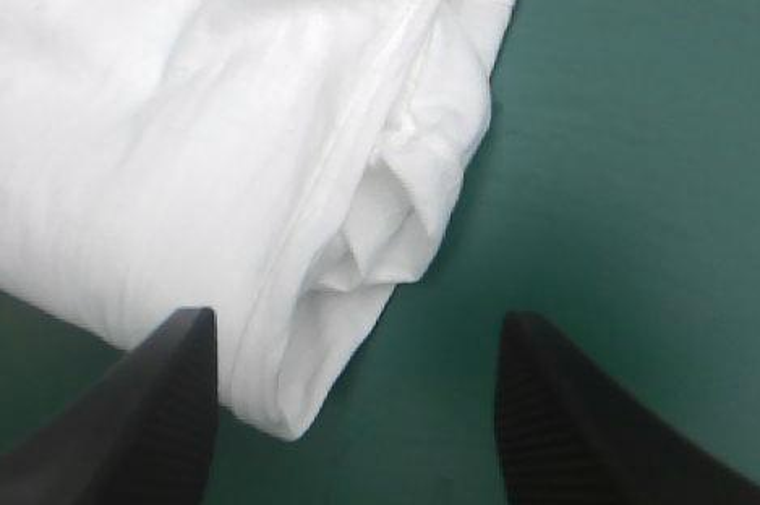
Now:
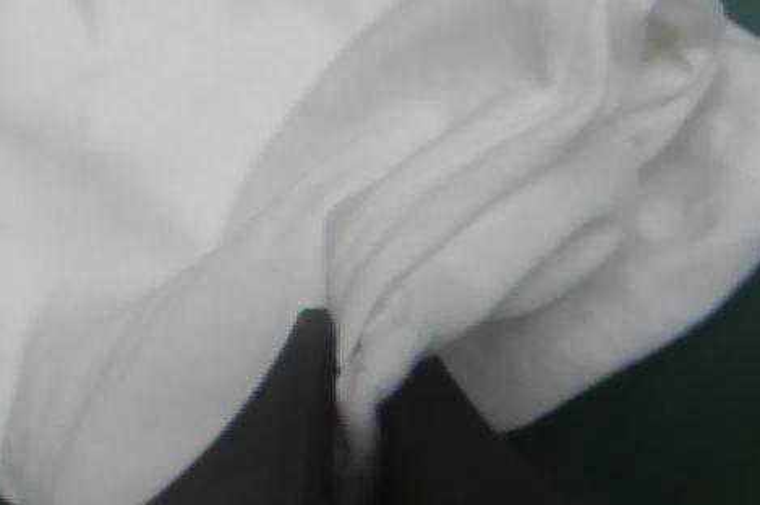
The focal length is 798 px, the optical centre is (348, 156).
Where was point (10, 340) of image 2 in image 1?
out of view
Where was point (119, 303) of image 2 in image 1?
[92, 144]
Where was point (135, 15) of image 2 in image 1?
out of view
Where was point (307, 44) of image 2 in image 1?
out of view
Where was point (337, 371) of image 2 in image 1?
on the gripper
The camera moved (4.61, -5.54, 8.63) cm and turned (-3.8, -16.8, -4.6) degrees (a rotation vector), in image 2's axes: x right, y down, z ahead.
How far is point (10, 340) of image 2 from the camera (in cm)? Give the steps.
Same point in image 1: out of view, so can't triangulate
Depth by eye ≈ 18.5 cm
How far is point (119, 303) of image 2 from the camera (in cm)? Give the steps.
Same point in image 1: (92, 144)
Lens distortion: small
With the camera's turn undone = (92, 144) rotated by (3.8, 16.8, 4.6) degrees = (337, 82)
Disparity in y = 82 - 303 = -221 px
Pixels from centre = 82 - 156 = -74 px
Depth = (focal length * move down - pixels from centre * move ahead) / disparity = (798 * (-5.54) - (-74) * 8.63) / (-221) = (-4420.92 - (-638.62)) / (-221) = -3782.3 / (-221) = 17.1 cm
